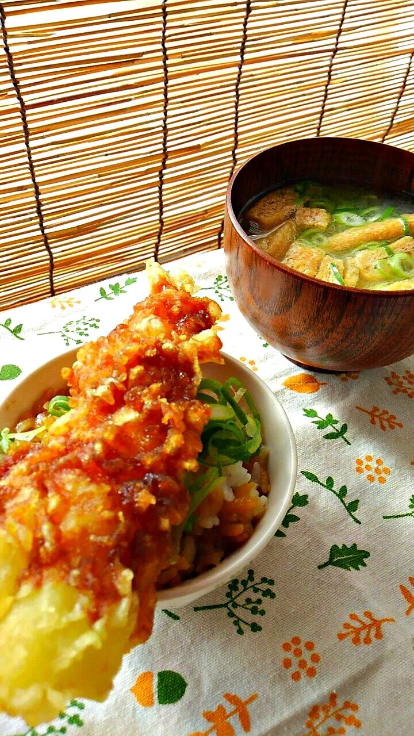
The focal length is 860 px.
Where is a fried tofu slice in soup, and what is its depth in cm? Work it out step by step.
Pixel: (272, 209)
Opposite edges: (248, 225), (296, 194)
Size in the image = √((296 − 248)² + (225 − 194)²) = 57 px
Real size ≈ 3.0 cm
Depth = focal length × real size ÷ size in the image = 860 × 3.0 ÷ 57 = 45.3 cm
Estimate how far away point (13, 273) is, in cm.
53.9
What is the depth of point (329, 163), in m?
0.460
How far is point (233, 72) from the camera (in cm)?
52.4
